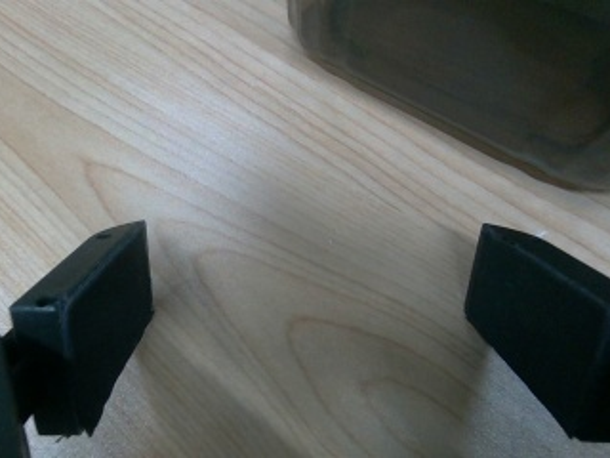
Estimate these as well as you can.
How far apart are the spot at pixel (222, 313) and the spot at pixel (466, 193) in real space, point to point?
Approximately 0.08 meters.
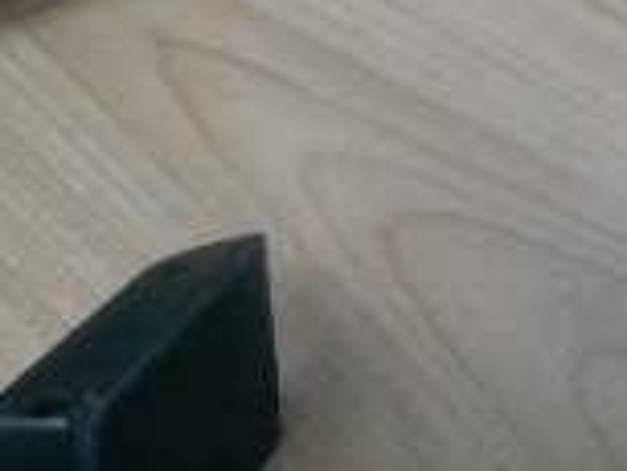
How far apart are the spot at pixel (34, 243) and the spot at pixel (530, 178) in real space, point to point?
Approximately 0.06 meters.
